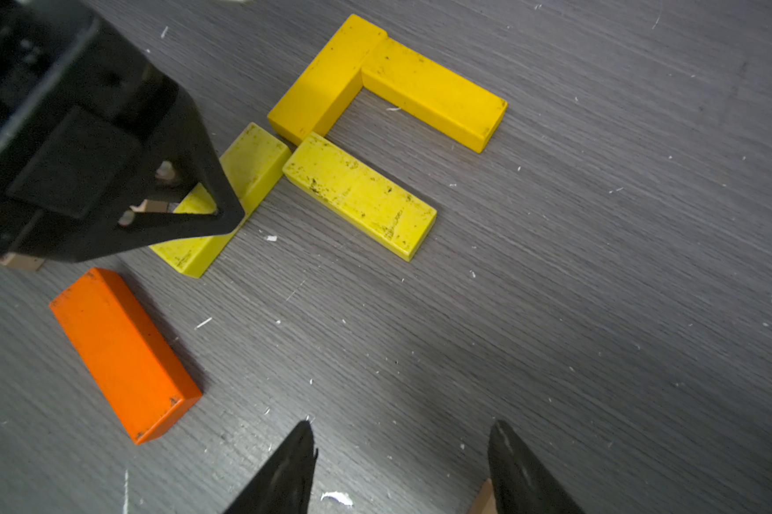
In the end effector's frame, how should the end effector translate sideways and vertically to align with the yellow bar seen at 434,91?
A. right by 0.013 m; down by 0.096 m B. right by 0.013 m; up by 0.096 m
B
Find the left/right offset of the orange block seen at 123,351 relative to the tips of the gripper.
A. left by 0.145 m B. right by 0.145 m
A
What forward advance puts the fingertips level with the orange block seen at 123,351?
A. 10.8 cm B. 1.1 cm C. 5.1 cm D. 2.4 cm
C
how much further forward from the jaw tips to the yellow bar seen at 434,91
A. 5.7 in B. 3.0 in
A
